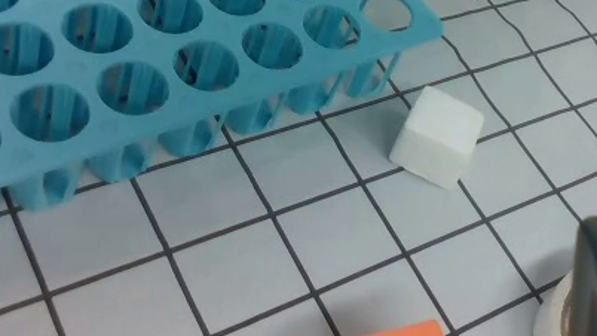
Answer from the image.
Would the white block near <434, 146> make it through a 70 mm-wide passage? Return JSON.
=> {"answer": true}
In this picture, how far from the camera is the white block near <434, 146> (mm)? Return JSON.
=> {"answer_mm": 428}
